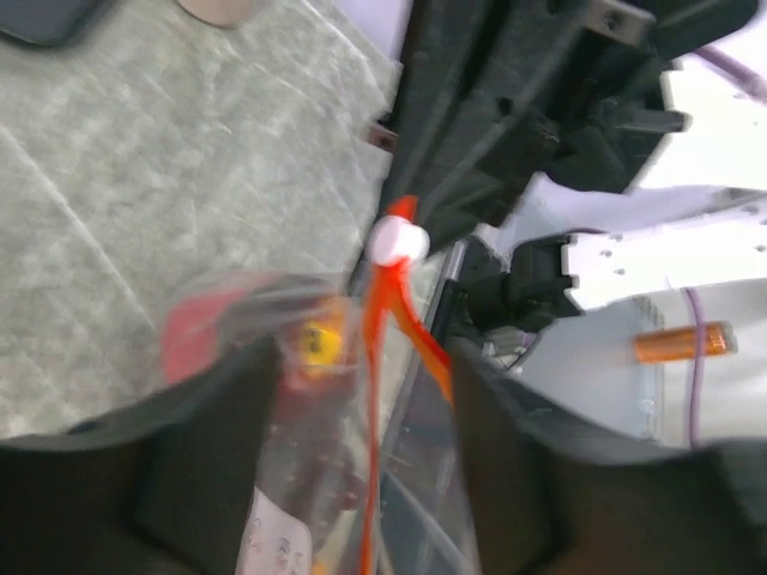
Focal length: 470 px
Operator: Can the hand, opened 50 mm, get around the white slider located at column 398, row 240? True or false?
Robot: true
